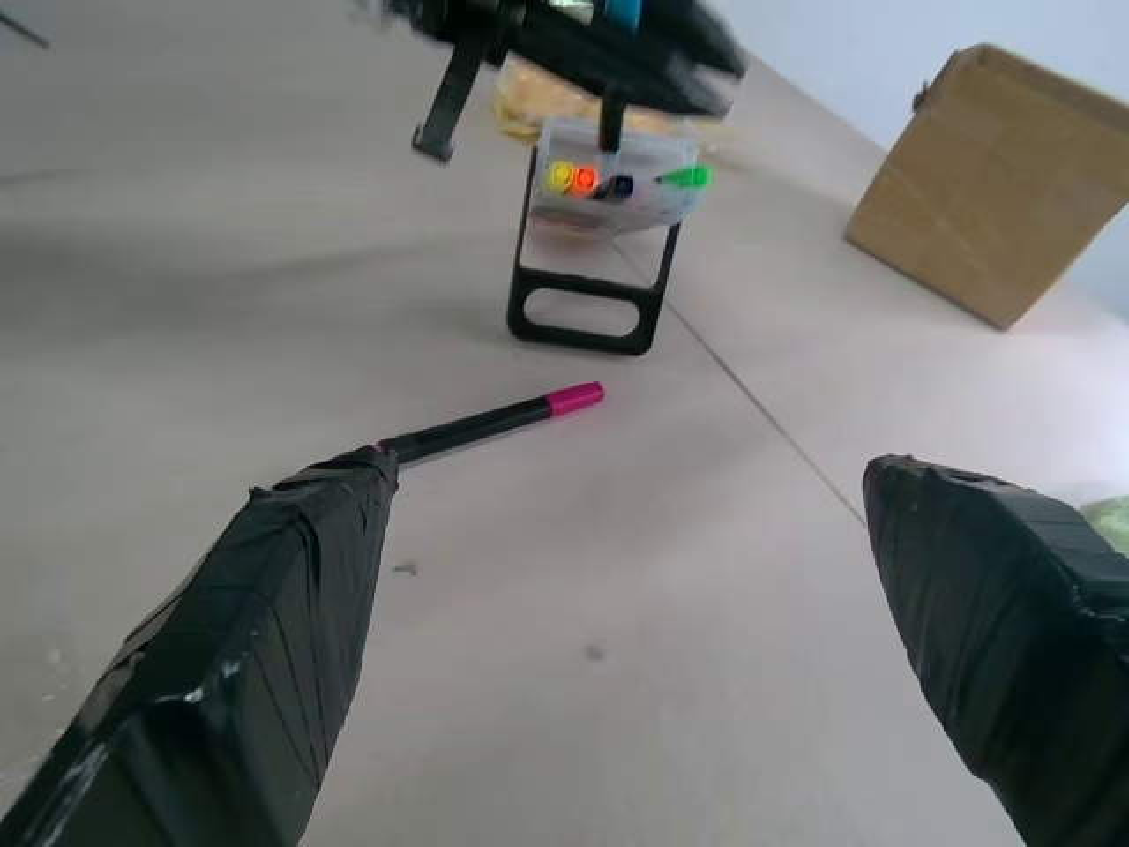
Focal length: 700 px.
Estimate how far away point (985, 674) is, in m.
0.07
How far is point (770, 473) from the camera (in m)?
0.30
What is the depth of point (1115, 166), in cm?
38.2
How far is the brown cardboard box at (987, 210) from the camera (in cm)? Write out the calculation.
True size ~ 15.3 cm
Edges: (941, 292), (1064, 78)
Size in pixels = sqrt((1064 - 941)**2 + (292 - 78)**2) = 247 px
Distance = focal length * true size / size in pixels = 700 * 15.3 / 247 = 43.4 cm
